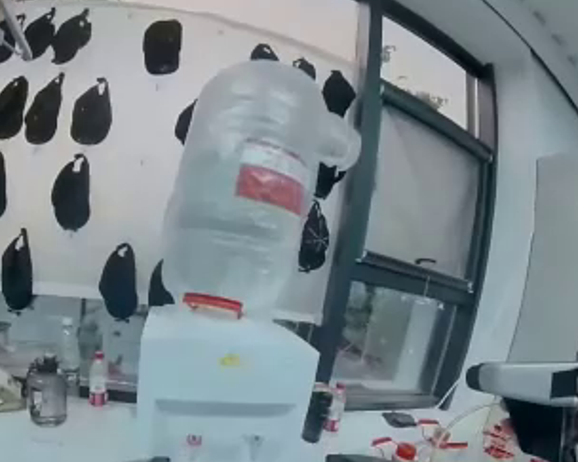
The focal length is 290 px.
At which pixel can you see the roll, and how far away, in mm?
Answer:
Can't see any roll
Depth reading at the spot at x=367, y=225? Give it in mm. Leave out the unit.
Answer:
1254
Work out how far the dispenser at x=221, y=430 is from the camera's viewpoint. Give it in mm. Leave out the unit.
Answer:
388
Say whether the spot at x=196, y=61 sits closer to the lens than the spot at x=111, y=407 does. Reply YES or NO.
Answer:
NO
